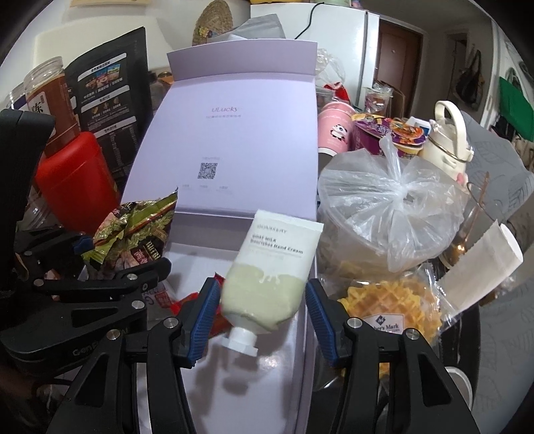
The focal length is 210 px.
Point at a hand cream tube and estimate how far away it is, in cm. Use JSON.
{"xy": [274, 264], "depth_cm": 11.9}
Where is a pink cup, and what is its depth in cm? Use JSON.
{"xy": [334, 130], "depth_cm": 30.0}
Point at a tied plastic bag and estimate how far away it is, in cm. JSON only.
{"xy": [390, 207], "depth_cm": 14.2}
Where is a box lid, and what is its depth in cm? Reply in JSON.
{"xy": [234, 134], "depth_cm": 20.8}
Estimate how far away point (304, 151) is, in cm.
19.7
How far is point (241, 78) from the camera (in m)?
0.23
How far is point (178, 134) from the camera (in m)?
0.22
